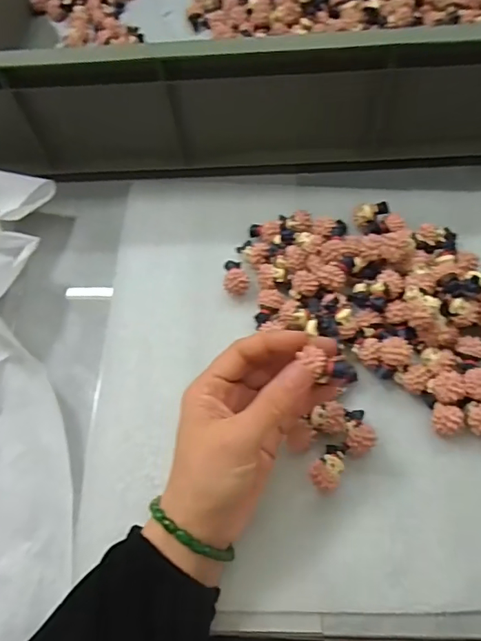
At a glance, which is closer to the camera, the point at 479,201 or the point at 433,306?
the point at 433,306

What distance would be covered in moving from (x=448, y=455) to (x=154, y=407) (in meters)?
0.199

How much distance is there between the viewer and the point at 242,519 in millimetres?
285

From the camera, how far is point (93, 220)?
45.5cm

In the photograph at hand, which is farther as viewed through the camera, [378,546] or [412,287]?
[412,287]

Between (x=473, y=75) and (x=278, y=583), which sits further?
(x=473, y=75)

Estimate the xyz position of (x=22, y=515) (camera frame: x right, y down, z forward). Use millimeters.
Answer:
(-140, 125, 325)

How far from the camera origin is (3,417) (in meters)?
0.348

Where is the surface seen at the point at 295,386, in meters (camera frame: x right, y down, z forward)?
(0.029, 0.035, 0.269)

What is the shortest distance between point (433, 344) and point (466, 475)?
0.086 meters

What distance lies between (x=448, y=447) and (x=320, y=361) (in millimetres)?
123

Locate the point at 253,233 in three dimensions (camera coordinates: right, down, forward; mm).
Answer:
(11, -72, 420)

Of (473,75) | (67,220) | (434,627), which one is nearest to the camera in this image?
(434,627)

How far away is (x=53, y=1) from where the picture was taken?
606 mm

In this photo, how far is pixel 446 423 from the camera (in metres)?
0.324

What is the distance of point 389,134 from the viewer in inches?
16.95

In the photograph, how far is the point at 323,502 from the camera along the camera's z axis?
0.319 m

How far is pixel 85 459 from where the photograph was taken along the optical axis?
341mm

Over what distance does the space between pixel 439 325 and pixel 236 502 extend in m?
0.180

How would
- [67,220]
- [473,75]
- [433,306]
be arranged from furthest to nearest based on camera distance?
1. [67,220]
2. [473,75]
3. [433,306]

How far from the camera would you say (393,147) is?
0.443 m

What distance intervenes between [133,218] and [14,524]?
255 millimetres

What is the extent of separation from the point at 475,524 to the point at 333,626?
0.104 m
